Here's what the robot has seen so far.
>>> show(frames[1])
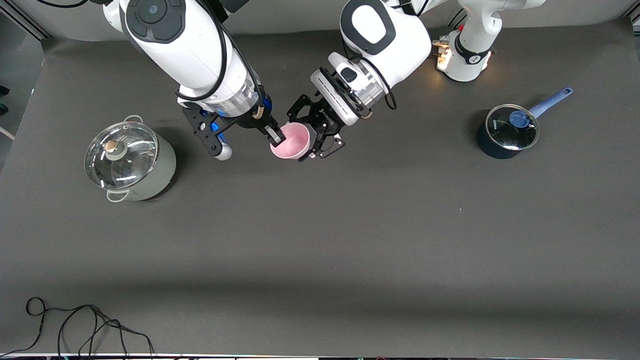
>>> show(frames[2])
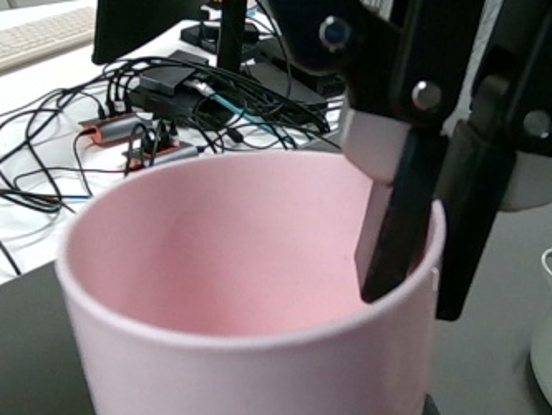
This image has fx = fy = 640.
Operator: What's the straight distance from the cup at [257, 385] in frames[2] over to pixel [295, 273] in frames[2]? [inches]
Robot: Straight line: 2.6 in.
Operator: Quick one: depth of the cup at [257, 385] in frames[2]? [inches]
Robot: About 3.3 in.
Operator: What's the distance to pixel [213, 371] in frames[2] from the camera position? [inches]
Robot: Roughly 3.3 in.
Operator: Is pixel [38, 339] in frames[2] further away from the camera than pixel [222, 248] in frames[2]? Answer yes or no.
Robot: Yes
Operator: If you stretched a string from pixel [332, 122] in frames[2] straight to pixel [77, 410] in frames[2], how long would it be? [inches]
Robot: I'd say 27.4 in.
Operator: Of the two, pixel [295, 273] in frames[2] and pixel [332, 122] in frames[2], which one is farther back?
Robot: Pixel [332, 122] in frames[2] is further.
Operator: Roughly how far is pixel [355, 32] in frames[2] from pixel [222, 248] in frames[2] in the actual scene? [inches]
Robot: The distance is about 2.5 in.
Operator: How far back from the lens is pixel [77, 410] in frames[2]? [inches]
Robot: About 23.6 in.
